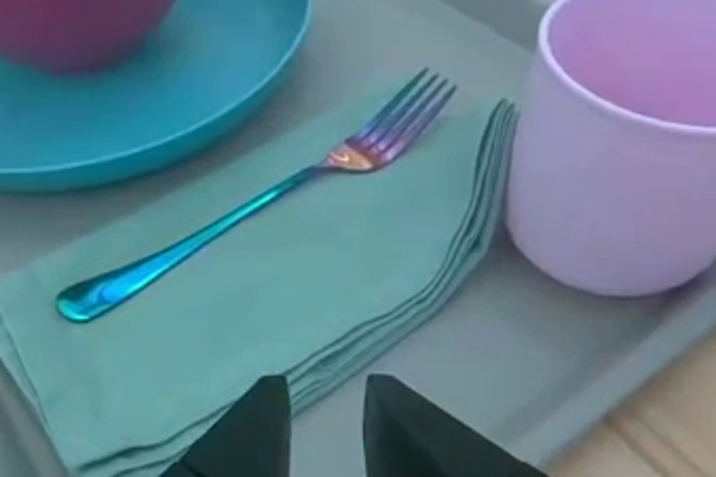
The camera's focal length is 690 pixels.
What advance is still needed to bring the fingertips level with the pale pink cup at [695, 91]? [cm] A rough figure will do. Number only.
16
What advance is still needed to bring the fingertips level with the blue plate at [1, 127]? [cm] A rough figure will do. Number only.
26
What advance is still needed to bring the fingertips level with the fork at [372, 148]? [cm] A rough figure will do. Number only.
23
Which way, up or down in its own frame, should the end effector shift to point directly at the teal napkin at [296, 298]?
down
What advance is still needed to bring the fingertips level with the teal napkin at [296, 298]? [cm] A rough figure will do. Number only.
16
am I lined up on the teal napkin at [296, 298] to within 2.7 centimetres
no
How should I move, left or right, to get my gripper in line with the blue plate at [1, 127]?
left
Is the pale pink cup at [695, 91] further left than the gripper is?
no
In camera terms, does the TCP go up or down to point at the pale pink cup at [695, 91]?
up
